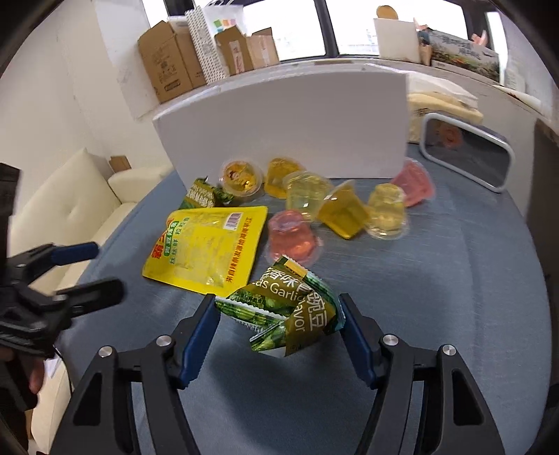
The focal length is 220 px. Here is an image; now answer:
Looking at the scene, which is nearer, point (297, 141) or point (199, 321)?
point (199, 321)

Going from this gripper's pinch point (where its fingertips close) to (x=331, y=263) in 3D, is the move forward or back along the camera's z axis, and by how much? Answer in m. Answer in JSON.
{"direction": "forward", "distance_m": 0.027}

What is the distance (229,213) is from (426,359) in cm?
18.5

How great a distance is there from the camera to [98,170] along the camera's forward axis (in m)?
0.874

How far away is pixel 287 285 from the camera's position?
0.343 feet

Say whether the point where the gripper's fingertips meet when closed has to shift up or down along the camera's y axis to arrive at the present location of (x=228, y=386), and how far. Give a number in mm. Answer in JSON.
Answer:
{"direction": "down", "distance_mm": 53}

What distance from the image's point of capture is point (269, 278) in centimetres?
10.8

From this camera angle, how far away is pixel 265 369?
11.5 cm

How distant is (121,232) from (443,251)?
1.292 feet

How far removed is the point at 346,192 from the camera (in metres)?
0.155

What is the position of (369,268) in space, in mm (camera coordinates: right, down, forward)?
(68, 19, 145)

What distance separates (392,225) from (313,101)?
0.430 feet

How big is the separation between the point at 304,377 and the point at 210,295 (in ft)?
0.235

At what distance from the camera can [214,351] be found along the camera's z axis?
0.420 feet

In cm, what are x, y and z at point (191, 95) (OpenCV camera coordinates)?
(-25.9, -45.4, 51.7)

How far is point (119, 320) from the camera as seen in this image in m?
0.159

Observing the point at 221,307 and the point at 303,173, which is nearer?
the point at 221,307

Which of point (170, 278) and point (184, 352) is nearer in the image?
point (184, 352)

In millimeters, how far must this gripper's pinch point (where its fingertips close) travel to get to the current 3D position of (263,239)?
71

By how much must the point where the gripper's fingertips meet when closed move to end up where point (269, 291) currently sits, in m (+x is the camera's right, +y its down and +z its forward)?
(-0.004, -0.012, -0.025)

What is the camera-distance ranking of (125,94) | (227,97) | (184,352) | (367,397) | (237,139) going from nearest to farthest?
1. (184,352)
2. (367,397)
3. (227,97)
4. (237,139)
5. (125,94)

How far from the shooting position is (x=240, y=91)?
0.168 meters

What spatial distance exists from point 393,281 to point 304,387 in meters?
0.091

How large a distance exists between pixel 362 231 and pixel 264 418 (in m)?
0.156

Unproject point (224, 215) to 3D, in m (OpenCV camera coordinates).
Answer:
(-0.047, -0.025, 0.196)

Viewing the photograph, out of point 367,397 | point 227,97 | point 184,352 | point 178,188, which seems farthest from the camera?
point 178,188

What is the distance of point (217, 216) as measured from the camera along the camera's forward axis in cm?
19.6
